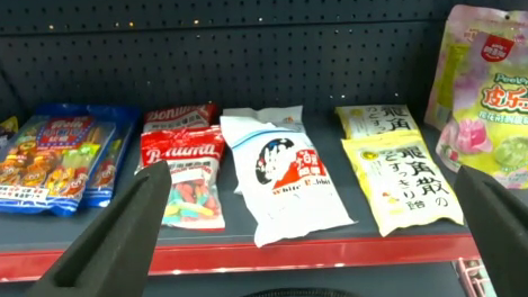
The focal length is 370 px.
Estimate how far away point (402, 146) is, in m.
0.560
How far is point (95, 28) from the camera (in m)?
0.530
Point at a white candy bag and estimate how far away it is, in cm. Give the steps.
Pixel: (294, 204)
Edges: (239, 183), (319, 160)
Size in the image = √((319 - 239)² + (183 - 160)²) = 83 px
True size ≈ 11.0 cm
Distance = focal length × true size / size in the image = 370 × 11.0 / 83 = 49.0 cm
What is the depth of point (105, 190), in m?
0.502
